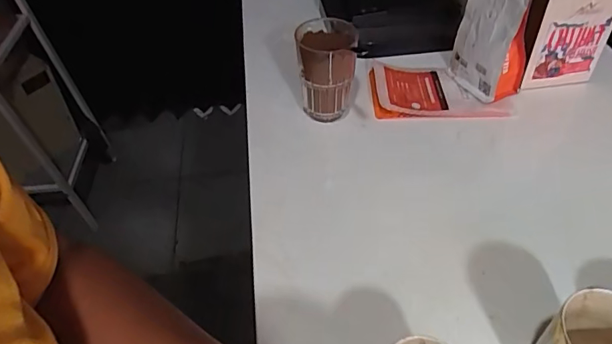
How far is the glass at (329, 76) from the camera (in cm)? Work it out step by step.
Edges: (325, 17), (325, 122)
Real span ≈ 13.9 cm
Apparent span = 122 − 17 = 105 px
Focal length ≈ 480 px
Depth = focal length × real span ÷ apparent span = 480 × 13.9 ÷ 105 = 63.5 cm
